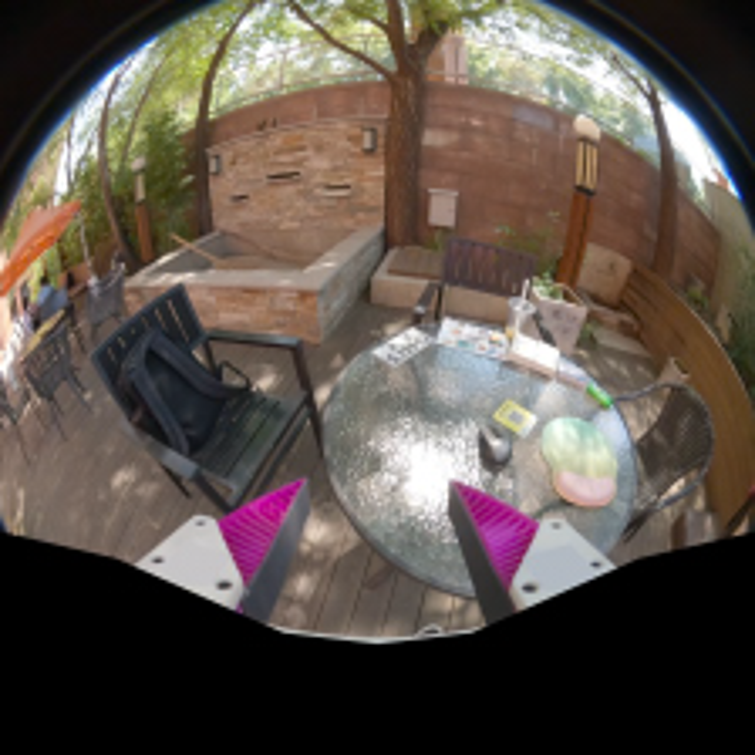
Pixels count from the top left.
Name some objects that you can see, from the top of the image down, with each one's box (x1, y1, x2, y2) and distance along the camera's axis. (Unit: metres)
white box: [428, 189, 458, 229]; 2.930 m
black armchair: [411, 236, 556, 344]; 1.412 m
flower pot: [529, 283, 586, 354]; 1.780 m
black armchair: [91, 286, 320, 512]; 0.964 m
clear plastic cup: [506, 297, 536, 344]; 0.812 m
black backpack: [118, 330, 253, 455]; 0.822 m
green marker: [586, 384, 613, 408]; 0.664 m
yellow card: [492, 401, 536, 438]; 0.620 m
colorful mouse pad: [543, 418, 617, 509]; 0.513 m
black computer mouse: [479, 425, 512, 465]; 0.523 m

